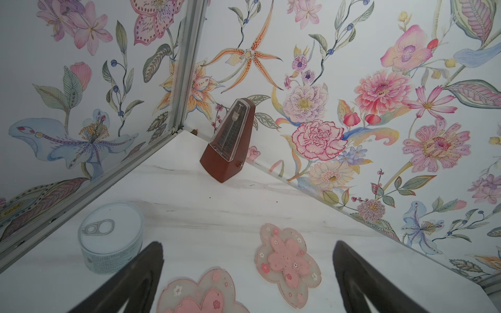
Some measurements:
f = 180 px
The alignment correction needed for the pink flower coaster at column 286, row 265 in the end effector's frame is 3.3 in to the right and 11.0 in down.
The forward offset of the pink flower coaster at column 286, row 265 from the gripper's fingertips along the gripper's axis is 6.6 in.
